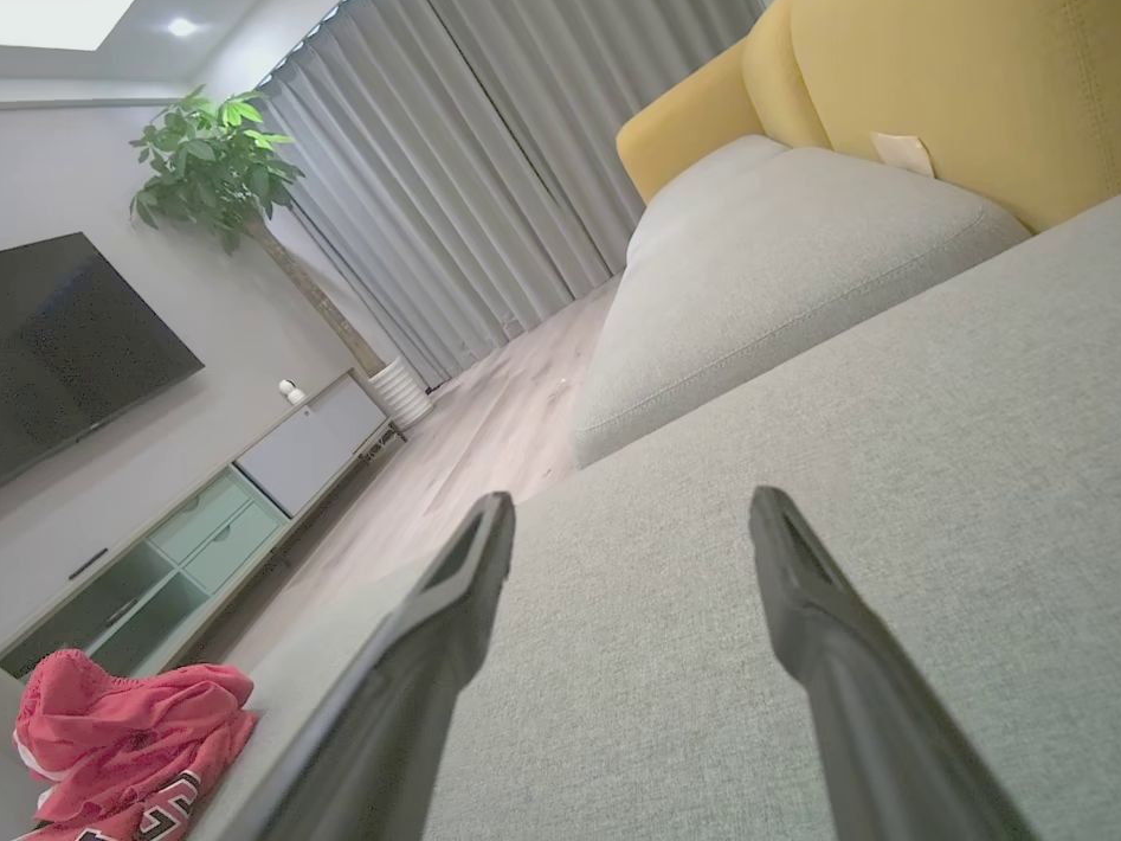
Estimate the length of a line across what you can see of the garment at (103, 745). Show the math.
True size ≈ 15.8 cm
Edges: (15, 745), (244, 745)
Size in pixels = 244 - 15 = 229 px
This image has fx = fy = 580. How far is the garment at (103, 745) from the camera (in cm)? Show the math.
Distance = focal length × true size / size in pixels = 580 × 15.8 / 229 = 40.0 cm
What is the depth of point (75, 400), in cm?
213.2
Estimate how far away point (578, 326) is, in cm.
312.7
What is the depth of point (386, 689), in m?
0.07
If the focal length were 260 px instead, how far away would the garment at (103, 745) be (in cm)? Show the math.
Distance = focal length × true size / size in pixels = 260 × 15.8 / 229 = 17.9 cm
